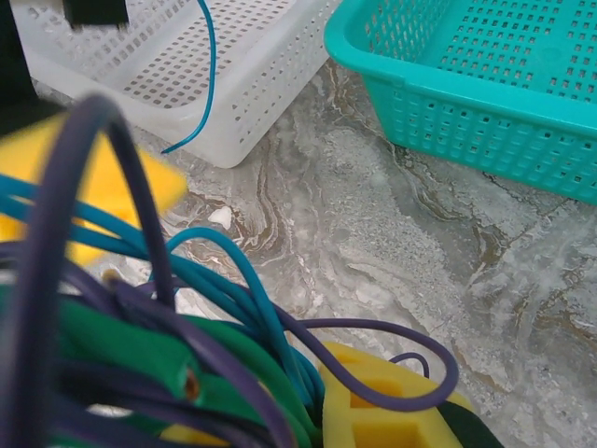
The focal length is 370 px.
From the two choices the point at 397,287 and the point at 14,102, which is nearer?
the point at 14,102

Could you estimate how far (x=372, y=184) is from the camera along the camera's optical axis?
285 mm

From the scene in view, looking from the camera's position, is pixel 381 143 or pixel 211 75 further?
pixel 211 75

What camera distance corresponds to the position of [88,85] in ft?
0.750

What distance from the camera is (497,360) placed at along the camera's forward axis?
0.701ft

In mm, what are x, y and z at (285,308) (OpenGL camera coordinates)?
(-10, -58, -250)

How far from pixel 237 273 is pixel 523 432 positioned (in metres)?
0.197

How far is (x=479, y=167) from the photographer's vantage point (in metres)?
0.266

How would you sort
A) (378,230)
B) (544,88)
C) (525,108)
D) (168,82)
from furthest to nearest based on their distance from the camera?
(168,82)
(544,88)
(378,230)
(525,108)

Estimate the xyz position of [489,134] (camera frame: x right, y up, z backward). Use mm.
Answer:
(115, 54, -220)

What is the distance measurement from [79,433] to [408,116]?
24.1cm

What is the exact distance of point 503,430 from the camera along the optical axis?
198 mm

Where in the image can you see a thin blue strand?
[212,66]

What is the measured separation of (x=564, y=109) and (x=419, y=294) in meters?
0.131

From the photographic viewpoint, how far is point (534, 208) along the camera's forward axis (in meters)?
0.253

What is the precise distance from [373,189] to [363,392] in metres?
0.227

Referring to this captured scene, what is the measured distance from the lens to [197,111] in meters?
0.204

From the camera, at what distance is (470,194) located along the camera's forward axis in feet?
0.874
